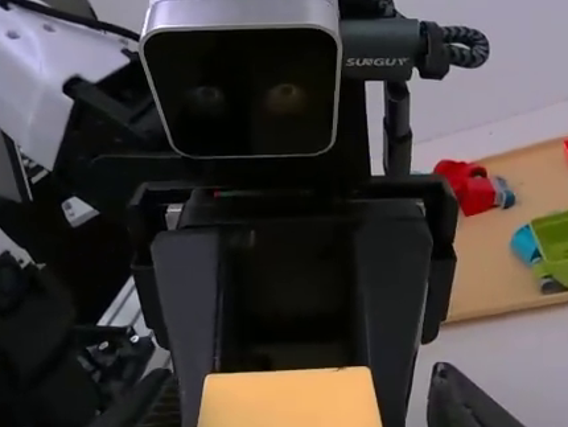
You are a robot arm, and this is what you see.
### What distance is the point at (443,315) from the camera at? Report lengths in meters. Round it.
That's 0.18 meters.

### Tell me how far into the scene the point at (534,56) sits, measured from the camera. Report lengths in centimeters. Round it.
It's about 68 centimeters away.

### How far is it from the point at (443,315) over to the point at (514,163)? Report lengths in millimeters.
~501 millimeters

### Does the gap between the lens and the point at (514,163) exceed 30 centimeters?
Yep

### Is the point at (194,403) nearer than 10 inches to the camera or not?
Yep

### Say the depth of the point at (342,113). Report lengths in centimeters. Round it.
Estimated at 14 centimeters.

